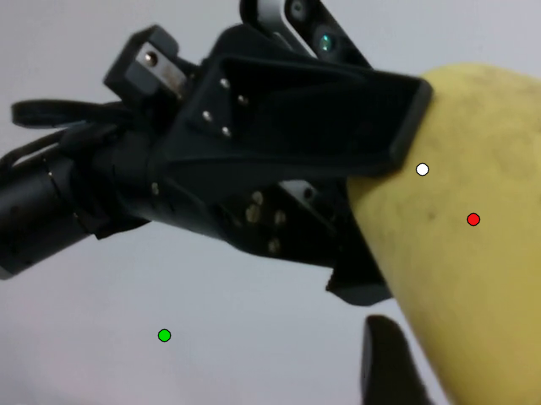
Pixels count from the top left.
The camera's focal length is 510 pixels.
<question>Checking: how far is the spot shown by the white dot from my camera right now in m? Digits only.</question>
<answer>0.127</answer>
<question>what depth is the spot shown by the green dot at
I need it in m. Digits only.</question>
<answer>0.692</answer>
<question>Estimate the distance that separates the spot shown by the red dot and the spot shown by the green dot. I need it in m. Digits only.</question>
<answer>0.630</answer>
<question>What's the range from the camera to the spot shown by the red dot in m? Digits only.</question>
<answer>0.112</answer>
